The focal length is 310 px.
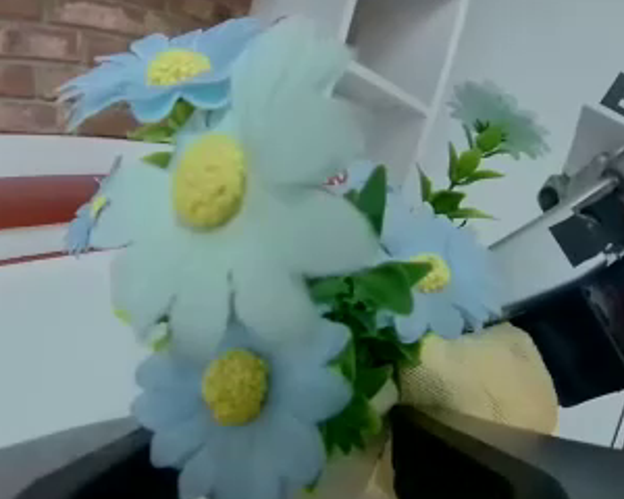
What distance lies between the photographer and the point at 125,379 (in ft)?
0.541

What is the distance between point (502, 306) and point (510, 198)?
773mm

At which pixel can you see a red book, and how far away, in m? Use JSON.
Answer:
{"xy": [30, 211], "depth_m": 0.238}

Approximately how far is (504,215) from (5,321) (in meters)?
0.937

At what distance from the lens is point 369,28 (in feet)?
1.974

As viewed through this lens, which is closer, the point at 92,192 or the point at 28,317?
the point at 28,317

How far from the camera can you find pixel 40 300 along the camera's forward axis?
19.2 cm

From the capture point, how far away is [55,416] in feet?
0.406

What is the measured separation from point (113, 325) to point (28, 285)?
8.9cm

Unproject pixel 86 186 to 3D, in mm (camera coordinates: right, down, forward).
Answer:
(-277, -80, 331)

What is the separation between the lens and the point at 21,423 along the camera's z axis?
0.111 meters

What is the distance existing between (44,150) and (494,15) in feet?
3.508

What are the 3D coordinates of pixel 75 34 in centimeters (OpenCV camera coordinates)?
(-36.4, -34.2, 36.0)

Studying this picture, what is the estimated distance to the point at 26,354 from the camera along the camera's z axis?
0.148m

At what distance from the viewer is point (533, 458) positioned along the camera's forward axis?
0.159ft

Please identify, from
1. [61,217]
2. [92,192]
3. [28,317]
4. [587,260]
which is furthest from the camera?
[92,192]

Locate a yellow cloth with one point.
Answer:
(485, 379)

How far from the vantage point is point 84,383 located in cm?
15.0

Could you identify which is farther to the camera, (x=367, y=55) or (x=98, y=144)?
(x=367, y=55)
